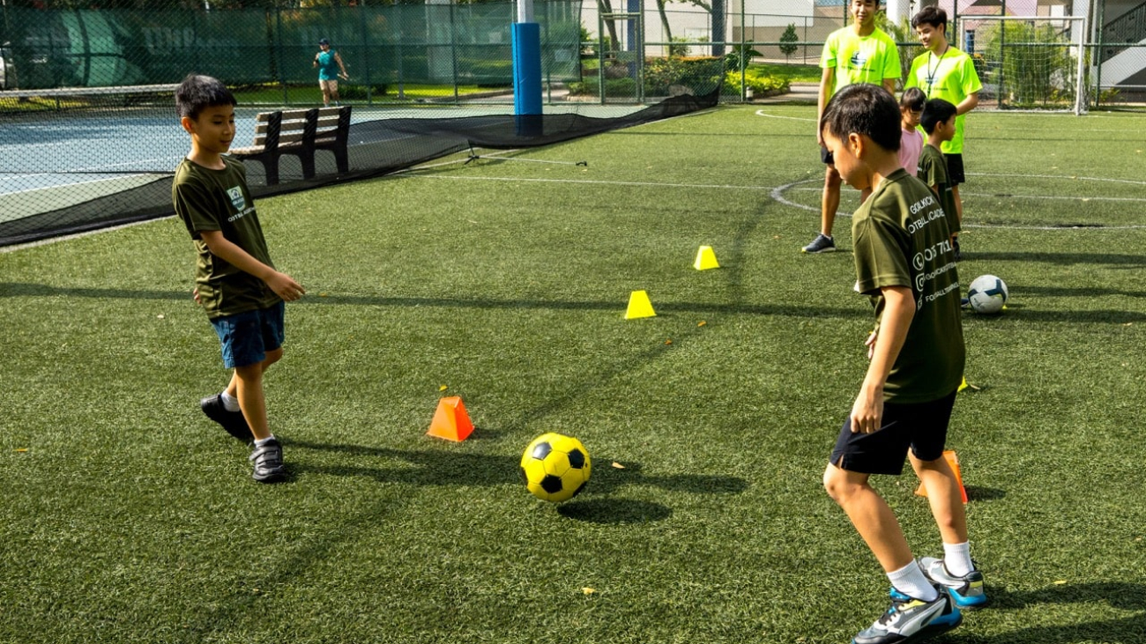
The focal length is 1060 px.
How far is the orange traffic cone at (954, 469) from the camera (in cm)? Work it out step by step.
Endpoints: (955, 451), (915, 495)
Real span ≈ 22.3 cm
Span in pixels = √((955 - 915)² + (495 - 451)²) = 59 px
Distance from the camera = focal length × real span / span in pixels = 1060 × 22.3 / 59 = 400.6 cm
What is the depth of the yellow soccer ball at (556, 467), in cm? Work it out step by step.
Endpoints: (520, 467), (592, 467)
Real span ≈ 27.5 cm
Span in pixels = 592 - 520 = 72 px
Distance from the camera = focal length × real span / span in pixels = 1060 × 27.5 / 72 = 404.9 cm
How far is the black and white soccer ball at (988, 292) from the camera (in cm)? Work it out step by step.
Endpoints: (967, 294), (1008, 294)
Real span ≈ 25.3 cm
Span in pixels = 1008 - 967 = 41 px
Distance from the camera = focal length × real span / span in pixels = 1060 × 25.3 / 41 = 654.1 cm
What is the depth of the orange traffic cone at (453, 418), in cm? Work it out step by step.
Endpoints: (428, 428), (474, 428)
Real span ≈ 20.8 cm
Span in pixels = 474 - 428 = 46 px
Distance from the camera = focal length × real span / span in pixels = 1060 × 20.8 / 46 = 479.3 cm
